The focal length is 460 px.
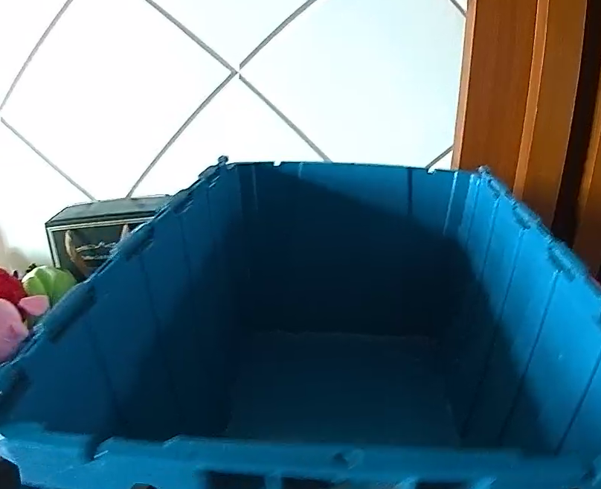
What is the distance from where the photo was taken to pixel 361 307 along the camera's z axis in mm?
744

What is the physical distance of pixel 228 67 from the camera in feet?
2.898

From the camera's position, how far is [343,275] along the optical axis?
73.2cm

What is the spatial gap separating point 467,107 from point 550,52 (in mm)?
193

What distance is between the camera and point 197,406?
484 mm

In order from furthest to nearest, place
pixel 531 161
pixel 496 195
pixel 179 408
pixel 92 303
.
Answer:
pixel 531 161
pixel 496 195
pixel 179 408
pixel 92 303

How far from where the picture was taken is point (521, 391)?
0.382 m

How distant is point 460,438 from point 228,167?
1.652ft

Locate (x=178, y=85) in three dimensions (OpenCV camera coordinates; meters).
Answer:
(-0.255, -0.340, 0.898)

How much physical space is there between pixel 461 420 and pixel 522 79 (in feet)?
2.043

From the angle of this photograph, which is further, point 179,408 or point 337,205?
point 337,205

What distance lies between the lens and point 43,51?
859 millimetres

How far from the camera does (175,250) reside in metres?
0.463

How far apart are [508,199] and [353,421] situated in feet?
1.154

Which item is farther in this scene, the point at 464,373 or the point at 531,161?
the point at 531,161

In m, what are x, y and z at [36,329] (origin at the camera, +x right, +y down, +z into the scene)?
(-0.172, 0.044, 0.258)

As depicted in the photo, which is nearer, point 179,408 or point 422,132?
point 179,408

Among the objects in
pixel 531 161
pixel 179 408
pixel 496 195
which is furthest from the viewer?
pixel 531 161

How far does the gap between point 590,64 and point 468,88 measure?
25.6 centimetres

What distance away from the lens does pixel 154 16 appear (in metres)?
0.840

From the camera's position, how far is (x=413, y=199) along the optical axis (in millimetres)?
684

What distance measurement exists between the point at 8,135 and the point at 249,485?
1.091 metres

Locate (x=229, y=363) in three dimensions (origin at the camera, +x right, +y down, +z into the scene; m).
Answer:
(-0.100, 0.162, 0.615)
